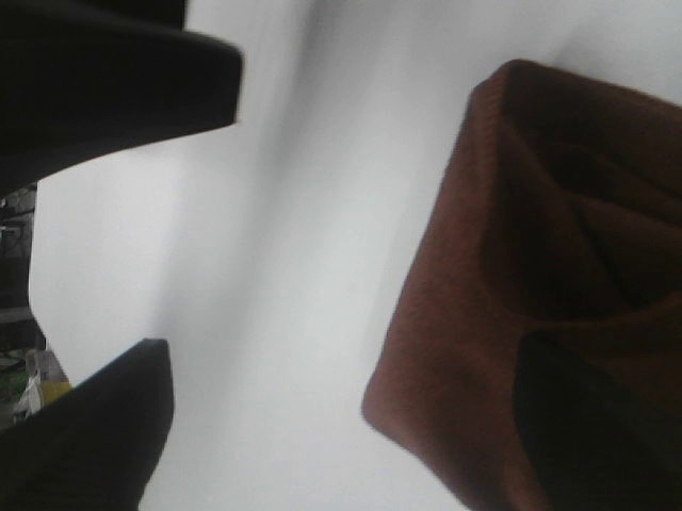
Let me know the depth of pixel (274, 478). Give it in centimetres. Its depth is about 29.1 centimetres.
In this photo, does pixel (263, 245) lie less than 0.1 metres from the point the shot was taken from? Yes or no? no
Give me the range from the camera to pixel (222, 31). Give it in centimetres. It's about 29.7 centimetres away.
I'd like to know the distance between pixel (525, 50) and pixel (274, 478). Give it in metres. I'd say 0.244 metres.
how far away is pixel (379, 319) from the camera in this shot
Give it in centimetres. Estimated at 23.0 centimetres.
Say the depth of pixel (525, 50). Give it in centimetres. 17.7 centimetres.
